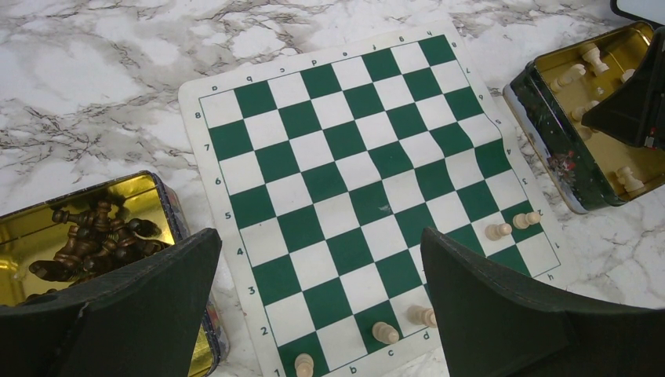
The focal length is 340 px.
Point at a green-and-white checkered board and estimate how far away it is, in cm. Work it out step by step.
Location: (356, 151)
Edge pixels: (332, 49), (427, 350)
Apparent size = sqrt((427 - 332)**2 + (350 - 49)**2) = 316 px
Physical size ~ 33.0 cm
Distance = focal length * physical size / apparent size = 340 * 33.0 / 316 = 35.5 cm
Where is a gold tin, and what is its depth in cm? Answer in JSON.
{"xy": [33, 237], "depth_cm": 29.5}
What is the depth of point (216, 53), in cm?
36.9
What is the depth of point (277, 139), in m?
0.350
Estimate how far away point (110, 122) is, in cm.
33.6
